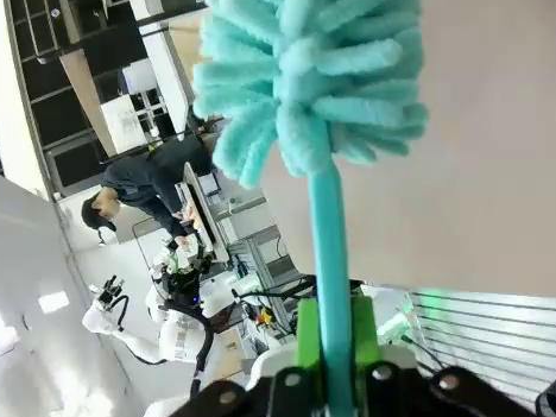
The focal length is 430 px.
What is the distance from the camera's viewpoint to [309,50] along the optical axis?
11.2 centimetres

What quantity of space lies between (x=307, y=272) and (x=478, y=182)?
694 mm

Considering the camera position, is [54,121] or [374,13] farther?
[54,121]

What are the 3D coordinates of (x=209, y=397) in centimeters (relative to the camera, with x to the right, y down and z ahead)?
(-1.8, 4.9, 10.4)

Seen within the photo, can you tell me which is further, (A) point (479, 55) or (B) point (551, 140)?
(A) point (479, 55)

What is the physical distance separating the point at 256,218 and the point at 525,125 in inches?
112.30

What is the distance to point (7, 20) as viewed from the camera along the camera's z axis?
4.651 meters

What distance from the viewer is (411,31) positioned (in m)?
0.117

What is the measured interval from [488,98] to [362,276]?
18.53 inches

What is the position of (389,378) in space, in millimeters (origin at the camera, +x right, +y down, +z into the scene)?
(28, 43, 101)

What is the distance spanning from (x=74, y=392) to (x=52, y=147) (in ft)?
11.926

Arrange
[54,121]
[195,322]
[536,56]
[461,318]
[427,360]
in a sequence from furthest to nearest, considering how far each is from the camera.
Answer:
[54,121]
[195,322]
[427,360]
[461,318]
[536,56]

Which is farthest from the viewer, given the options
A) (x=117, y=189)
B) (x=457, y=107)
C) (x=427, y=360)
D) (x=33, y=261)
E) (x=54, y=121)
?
(x=54, y=121)

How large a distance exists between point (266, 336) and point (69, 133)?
15.711ft

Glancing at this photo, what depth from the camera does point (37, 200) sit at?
17.604ft

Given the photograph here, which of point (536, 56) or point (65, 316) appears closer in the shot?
point (536, 56)

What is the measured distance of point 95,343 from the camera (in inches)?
205.86

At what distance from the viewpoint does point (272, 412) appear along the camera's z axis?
0.096 m

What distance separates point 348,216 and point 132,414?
5798 millimetres

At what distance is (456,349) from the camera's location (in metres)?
0.813

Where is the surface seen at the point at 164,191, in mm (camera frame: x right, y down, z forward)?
(-669, -98, 2492)

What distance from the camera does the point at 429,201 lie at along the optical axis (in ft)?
1.665

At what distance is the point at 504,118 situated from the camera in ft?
1.151
